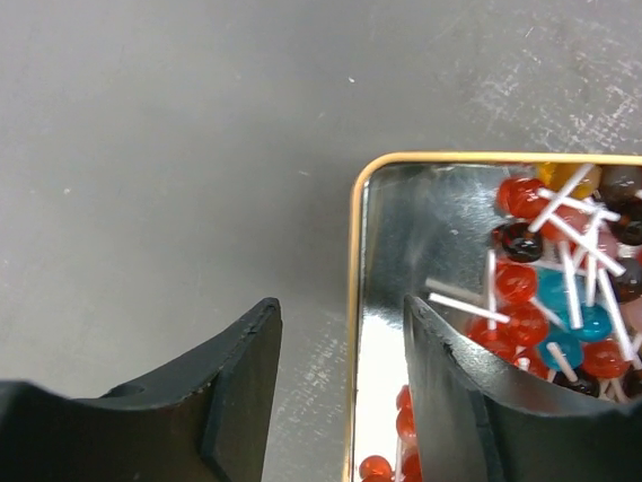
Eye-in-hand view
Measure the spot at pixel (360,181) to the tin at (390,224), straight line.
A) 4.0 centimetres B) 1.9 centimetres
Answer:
B
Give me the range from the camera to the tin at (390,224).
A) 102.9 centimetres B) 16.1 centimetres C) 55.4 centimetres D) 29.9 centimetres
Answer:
B
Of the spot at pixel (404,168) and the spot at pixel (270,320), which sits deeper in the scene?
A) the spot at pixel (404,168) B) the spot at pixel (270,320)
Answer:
A
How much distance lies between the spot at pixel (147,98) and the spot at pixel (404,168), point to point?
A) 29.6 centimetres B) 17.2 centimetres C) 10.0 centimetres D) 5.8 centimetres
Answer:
C
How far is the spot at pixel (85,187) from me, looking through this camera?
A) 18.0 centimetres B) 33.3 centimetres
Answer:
A
